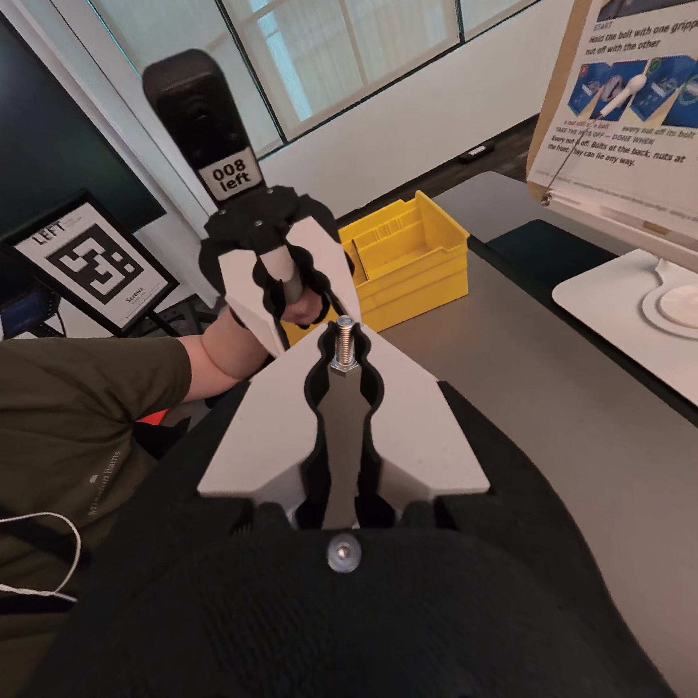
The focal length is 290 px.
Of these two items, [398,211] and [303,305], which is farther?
[398,211]

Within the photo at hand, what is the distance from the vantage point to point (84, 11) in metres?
1.784

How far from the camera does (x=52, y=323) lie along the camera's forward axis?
6.865ft

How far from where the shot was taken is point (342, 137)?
2.427m

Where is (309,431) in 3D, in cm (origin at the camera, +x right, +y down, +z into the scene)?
(-1.1, 2.2, 7.7)

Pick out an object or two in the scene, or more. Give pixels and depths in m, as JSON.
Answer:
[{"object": "bolt", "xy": [344, 349], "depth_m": 0.149}, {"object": "instruction sheet", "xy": [623, 114], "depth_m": 0.228}]

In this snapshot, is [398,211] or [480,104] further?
[480,104]

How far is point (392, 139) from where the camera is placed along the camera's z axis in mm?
2498

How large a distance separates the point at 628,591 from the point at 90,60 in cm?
318.2

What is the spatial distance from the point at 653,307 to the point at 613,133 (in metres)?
0.187

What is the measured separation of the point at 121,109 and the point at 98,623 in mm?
2961

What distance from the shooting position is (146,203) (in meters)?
1.215

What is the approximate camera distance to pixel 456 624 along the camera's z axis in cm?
4.3

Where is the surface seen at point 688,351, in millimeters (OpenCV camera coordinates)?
(321, 2, 277)

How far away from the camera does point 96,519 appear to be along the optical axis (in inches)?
12.38

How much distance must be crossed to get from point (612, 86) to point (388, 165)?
2.781 metres

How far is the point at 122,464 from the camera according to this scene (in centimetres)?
36.1

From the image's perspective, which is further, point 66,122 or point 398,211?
point 66,122
